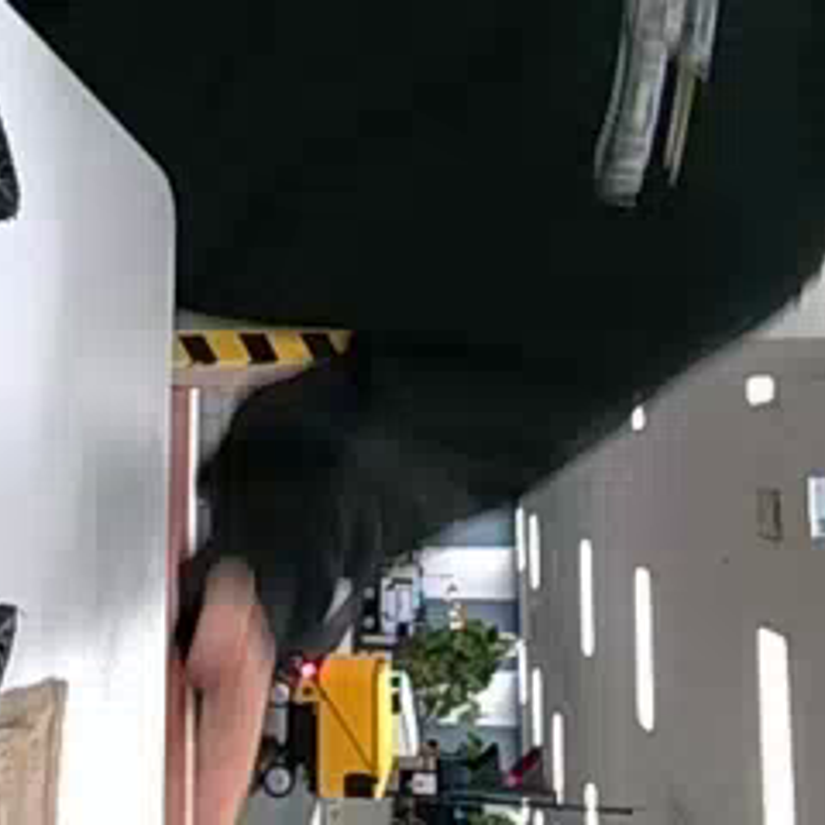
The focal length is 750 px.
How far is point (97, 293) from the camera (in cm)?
50.1
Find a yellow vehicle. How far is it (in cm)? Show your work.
Pixel: (338, 696)
Endpoints: (291, 723), (394, 732)
Apparent size = √((394 − 291)² + (732 − 723)²) = 103 px
True size ≈ 61.0 cm
Depth = focal length × true size ÷ apparent size = 750 × 61.0 ÷ 103 = 444.2 cm
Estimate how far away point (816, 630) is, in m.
3.326
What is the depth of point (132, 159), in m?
0.557
